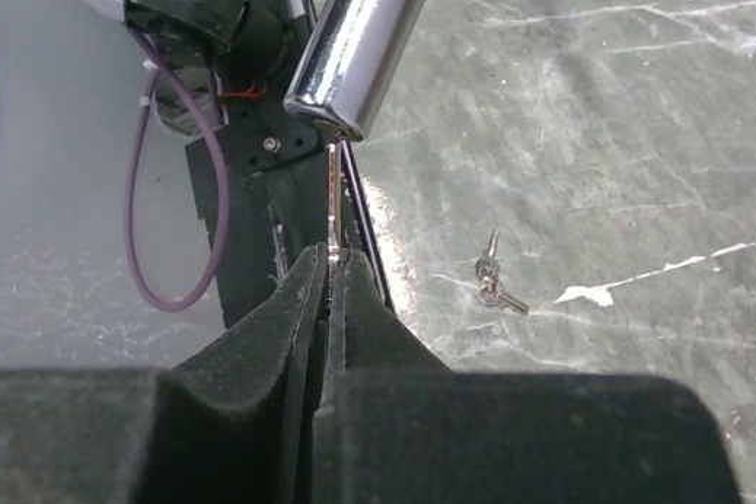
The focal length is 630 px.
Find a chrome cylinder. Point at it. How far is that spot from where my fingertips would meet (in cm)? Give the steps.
Where the fingertips would meet: pixel (333, 261), depth: about 14.9 cm
Chrome cylinder: pixel (357, 42), depth: about 13.9 cm
Ahead = object depth - fingertip depth = 13.9 - 14.9 = -1.0 cm
Right of the fingertips: about 0.6 cm
Down from the fingertips: about -4.9 cm
Distance = sqrt(ahead^2 + right^2 + down^2) = sqrt((-1.0)^2 + 0.6^2 + (-4.9)^2) = 5.0 cm
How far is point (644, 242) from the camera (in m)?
0.377
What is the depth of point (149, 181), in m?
0.522
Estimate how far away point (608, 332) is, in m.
0.373
